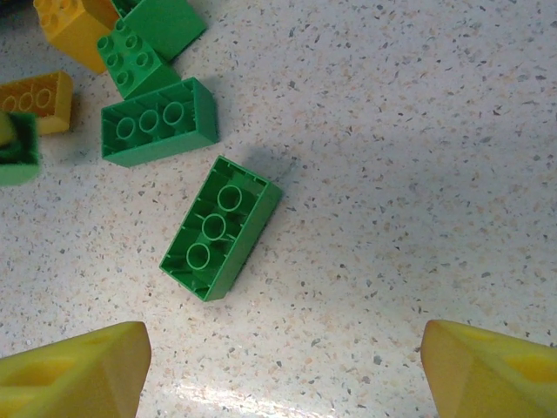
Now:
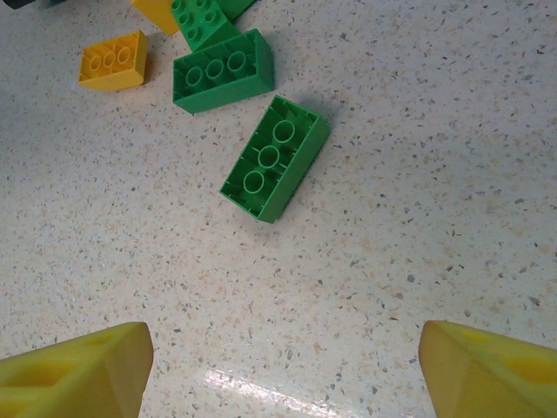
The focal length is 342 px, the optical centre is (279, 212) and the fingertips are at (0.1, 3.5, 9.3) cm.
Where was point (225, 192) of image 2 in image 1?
[167, 266]
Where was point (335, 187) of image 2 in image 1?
[290, 256]
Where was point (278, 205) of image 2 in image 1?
[228, 280]
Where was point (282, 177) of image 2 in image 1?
[230, 251]
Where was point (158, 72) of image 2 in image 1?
[87, 116]
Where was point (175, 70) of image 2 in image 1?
[104, 121]
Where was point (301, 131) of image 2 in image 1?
[250, 194]
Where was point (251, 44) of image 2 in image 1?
[189, 94]
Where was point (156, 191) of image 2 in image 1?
[89, 254]
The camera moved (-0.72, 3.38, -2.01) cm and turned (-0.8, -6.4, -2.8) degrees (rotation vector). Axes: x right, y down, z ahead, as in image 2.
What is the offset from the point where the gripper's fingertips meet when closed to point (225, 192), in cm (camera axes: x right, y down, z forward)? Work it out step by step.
Match in image 1: (167, 266)
Lens distortion: small
Without the rotation = (167, 266) rotated by (0.8, 6.4, 2.8) degrees = (206, 255)
Parallax in y = 255 - 192 = 63 px
Pixels from centre = 255 - 212 = 43 px
Depth = (focal length · move down - pixels from centre · move ahead) / parallax = (342 · 3.38 - 43 · (-2.01)) / 63 = (1155.96 - (-86.43)) / 63 = 1242.39 / 63 = 19.7 cm
Right of the camera = (x - centre x) · depth / focal length = (225 - 279) · 19.7 / 342 = -3.1 cm
Down from the camera = (y - centre y) · depth / focal length = (192 - 212) · 19.7 / 342 = -1.2 cm
From the fingertips = (right, down, depth) - fingertips = (-3.1, -1.2, 19.7) - (0.1, 3.5, 9.3) = (-3.2, -4.7, 10.4) cm
Between the fingers? no
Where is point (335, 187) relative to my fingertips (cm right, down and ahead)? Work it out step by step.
Match in image 1: (290, 256)
Lens distortion: small
Without the rotation = (290, 256) rotated by (0.8, 6.4, 2.8) degrees = (326, 253)
Parallax in y = 253 - 187 = 66 px
Pixels from centre = 253 - 212 = 41 px
Depth = (focal length · move down - pixels from centre · move ahead) / parallax = (342 · 3.38 - 41 · (-2.01)) / 66 = (1155.96 - (-82.41)) / 66 = 1238.37 / 66 = 18.8 cm
Right of the camera = (x - centre x) · depth / focal length = (335 - 279) · 18.8 / 342 = 3.1 cm
Down from the camera = (y - centre y) · depth / focal length = (187 - 212) · 18.8 / 342 = -1.4 cm
From the fingertips = (right, down, depth) - fingertips = (3.1, -1.4, 18.8) - (0.1, 3.5, 9.3) = (3.0, -4.9, 9.5) cm
Between the fingers? no
